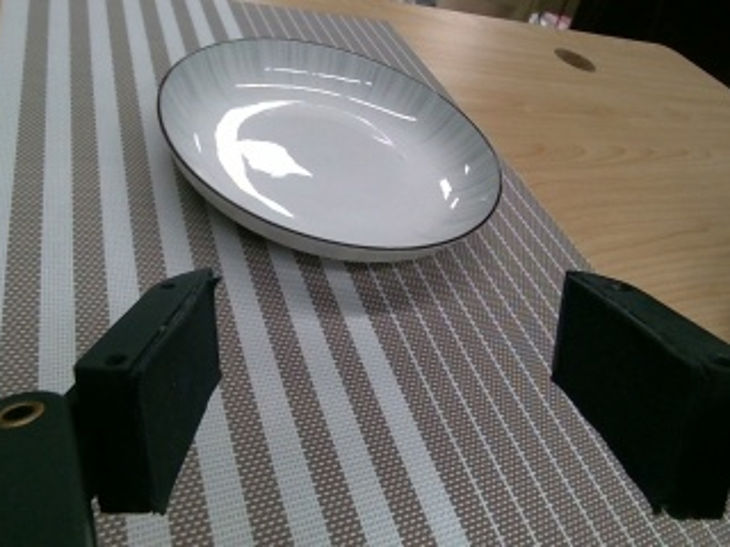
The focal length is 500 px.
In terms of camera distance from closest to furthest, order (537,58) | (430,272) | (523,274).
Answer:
(430,272), (523,274), (537,58)

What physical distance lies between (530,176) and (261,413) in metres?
0.254

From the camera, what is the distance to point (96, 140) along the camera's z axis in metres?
0.239

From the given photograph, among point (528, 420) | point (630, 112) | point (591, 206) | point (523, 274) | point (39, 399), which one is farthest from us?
point (630, 112)

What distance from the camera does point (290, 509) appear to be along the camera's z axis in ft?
0.507

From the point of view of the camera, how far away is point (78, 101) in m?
0.254

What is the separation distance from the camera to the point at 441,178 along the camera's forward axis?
290 mm

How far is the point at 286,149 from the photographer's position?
278 millimetres

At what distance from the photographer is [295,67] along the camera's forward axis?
0.304 meters

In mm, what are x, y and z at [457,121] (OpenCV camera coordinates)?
(56, -92, 301)

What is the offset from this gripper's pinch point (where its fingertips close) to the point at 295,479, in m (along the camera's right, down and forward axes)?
(-0.028, 0.060, 0.047)

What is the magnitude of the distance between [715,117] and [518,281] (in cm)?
45.0

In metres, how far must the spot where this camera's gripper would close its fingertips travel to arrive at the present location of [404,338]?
0.103

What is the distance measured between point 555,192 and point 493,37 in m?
0.264

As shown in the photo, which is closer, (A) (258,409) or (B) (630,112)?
(A) (258,409)

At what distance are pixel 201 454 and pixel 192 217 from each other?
4.34 inches

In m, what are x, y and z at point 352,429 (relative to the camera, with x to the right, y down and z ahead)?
(-0.005, 0.057, 0.179)

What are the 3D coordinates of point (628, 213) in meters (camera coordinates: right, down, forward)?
(0.182, -0.042, 0.349)

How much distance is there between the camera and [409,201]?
0.273 metres

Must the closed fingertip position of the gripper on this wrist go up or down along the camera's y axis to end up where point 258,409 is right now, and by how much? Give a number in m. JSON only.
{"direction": "down", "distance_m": 0.040}

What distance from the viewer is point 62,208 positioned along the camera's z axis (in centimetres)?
20.5

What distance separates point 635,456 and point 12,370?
0.175 m

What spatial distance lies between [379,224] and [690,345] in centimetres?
18.9

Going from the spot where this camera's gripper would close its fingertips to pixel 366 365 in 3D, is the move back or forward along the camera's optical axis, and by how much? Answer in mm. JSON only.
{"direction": "forward", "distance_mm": 85}

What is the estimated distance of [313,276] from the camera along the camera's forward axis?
22.2 centimetres

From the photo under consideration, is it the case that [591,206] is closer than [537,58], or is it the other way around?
[591,206]

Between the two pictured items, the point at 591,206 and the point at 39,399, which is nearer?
the point at 39,399
